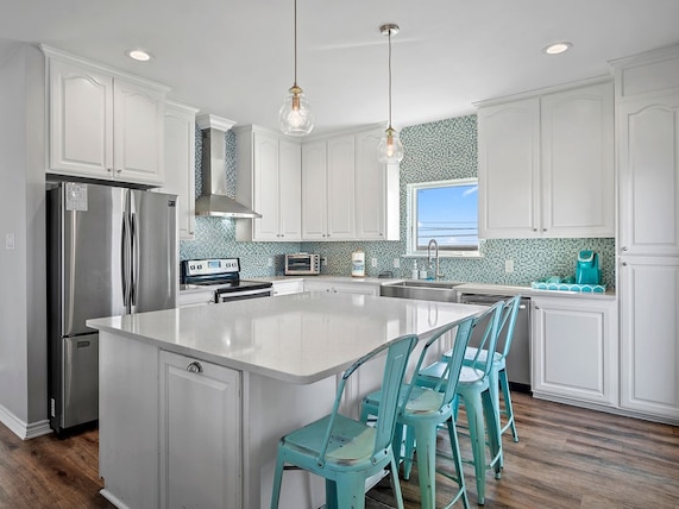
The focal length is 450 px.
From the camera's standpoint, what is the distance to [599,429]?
3020 mm

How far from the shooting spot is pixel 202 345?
64.5 inches

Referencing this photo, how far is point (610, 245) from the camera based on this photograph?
3.73 meters

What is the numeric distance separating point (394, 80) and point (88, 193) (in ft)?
7.88

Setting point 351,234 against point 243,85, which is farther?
point 351,234

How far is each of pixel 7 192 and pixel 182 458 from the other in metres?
2.51

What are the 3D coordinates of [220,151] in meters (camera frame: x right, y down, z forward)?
(-1.26, -1.09, 4.67)

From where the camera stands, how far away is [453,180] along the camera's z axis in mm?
4622

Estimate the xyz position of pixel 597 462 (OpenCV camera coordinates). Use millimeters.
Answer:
(1464, 1178, 2562)

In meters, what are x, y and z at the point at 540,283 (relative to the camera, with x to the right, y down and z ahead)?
(1.67, 0.24, 3.73)

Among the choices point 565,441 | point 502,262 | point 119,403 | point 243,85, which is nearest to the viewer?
point 119,403

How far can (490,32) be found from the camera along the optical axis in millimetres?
2764

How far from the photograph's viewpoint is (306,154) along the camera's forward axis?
539 centimetres

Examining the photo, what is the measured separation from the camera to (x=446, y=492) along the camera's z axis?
2.23 m

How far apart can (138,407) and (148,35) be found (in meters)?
2.21

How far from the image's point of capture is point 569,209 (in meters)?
3.63

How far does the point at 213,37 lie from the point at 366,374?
2.25m

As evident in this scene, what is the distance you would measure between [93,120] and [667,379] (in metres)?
4.36

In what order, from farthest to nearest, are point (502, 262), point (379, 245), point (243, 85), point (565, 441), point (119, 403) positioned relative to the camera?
point (379, 245) → point (502, 262) → point (243, 85) → point (565, 441) → point (119, 403)

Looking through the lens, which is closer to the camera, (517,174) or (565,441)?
(565,441)

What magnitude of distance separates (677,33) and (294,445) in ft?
10.9

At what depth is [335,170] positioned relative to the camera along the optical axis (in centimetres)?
513

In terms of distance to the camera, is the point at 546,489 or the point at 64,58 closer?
the point at 546,489
